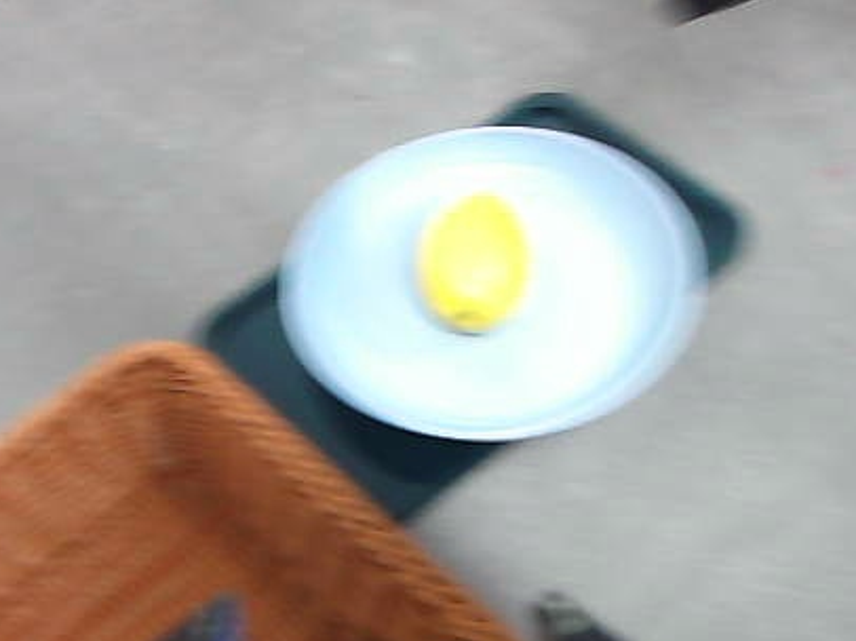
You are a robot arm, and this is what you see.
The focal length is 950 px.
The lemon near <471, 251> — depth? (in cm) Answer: 46.2
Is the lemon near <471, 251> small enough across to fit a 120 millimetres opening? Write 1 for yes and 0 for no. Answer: 1
